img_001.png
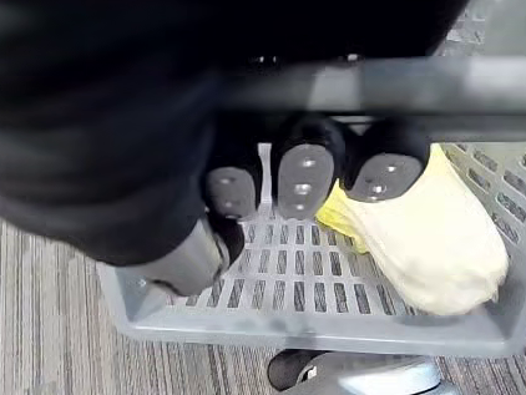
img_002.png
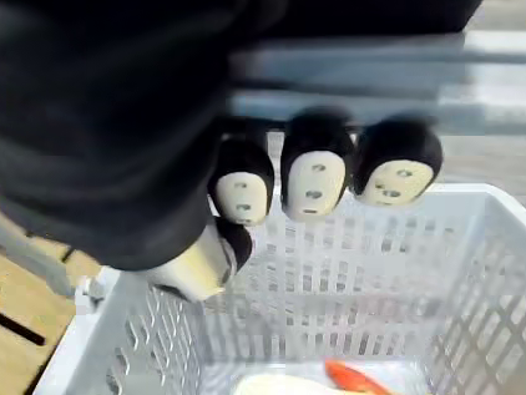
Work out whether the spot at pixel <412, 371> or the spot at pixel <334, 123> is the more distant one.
The spot at pixel <412, 371>
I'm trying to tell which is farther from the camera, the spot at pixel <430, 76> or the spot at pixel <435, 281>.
The spot at pixel <435, 281>
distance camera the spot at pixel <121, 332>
19.2cm
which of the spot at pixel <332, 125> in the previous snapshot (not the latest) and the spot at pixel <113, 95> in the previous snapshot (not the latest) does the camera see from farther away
The spot at pixel <332, 125> in the previous snapshot (not the latest)
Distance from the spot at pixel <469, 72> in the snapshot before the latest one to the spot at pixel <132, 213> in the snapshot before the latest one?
6.5cm
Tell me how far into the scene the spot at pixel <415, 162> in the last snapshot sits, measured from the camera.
7.8cm
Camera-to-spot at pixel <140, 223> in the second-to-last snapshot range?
6.5cm
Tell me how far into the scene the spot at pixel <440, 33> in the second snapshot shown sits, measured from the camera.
7.2cm
